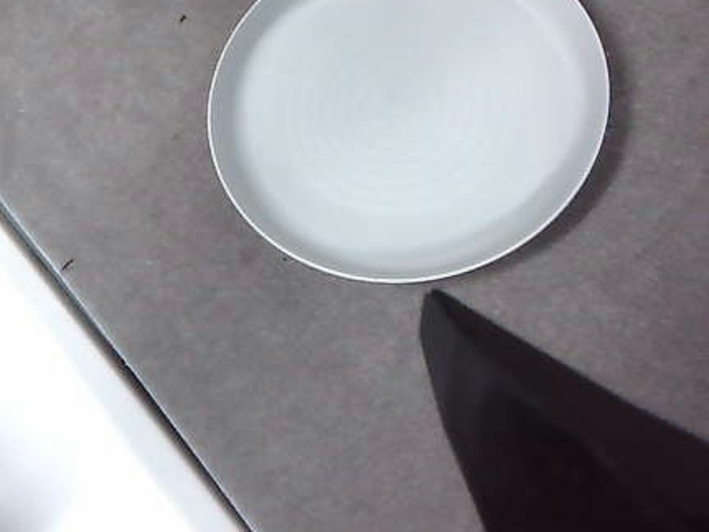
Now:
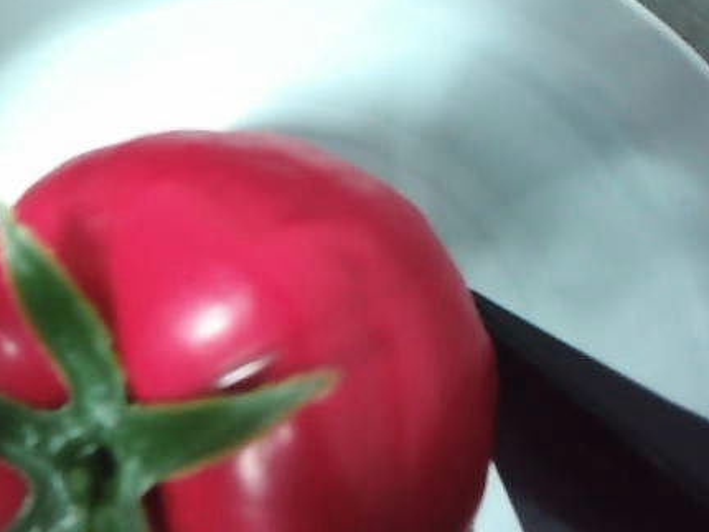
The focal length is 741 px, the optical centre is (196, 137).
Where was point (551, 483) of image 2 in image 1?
on the gripper
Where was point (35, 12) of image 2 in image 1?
out of view
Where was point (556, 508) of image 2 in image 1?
on the gripper
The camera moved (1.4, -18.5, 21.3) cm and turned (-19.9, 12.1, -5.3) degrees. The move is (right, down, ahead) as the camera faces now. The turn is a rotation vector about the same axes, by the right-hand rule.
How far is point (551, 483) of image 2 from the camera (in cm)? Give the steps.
Match in image 1: it moves with the camera, so can't triangulate
Depth ≈ 9.5 cm
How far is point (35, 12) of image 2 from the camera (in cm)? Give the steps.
Match in image 1: out of view, so can't triangulate
Depth ≈ 14.4 cm
